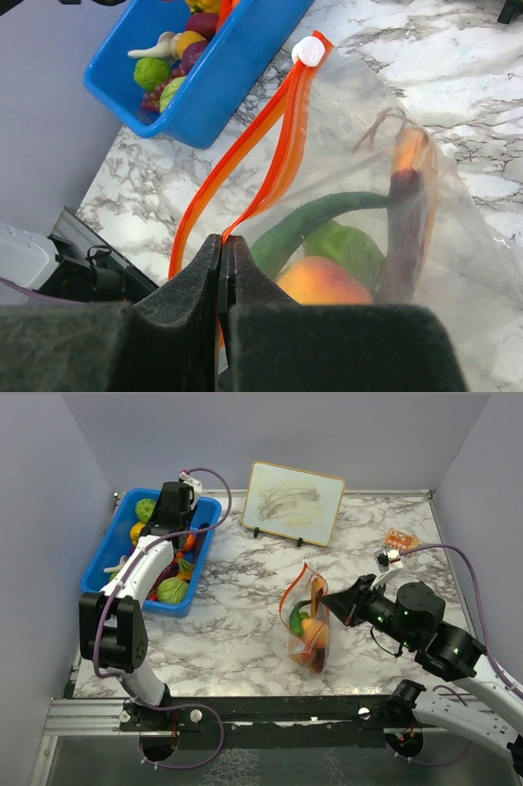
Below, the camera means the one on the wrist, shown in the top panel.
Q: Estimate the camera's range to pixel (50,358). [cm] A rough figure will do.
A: Looks like 3 centimeters.
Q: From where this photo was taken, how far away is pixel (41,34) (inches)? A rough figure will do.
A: About 24 inches from the camera.
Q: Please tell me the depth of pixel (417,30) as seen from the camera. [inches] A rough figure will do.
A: I'd say 18 inches.
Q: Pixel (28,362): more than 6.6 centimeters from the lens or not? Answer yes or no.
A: No
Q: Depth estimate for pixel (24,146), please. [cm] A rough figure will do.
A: The camera is 66 centimeters from pixel (24,146).
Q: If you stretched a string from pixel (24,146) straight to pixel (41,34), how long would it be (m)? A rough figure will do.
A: roughly 0.21 meters
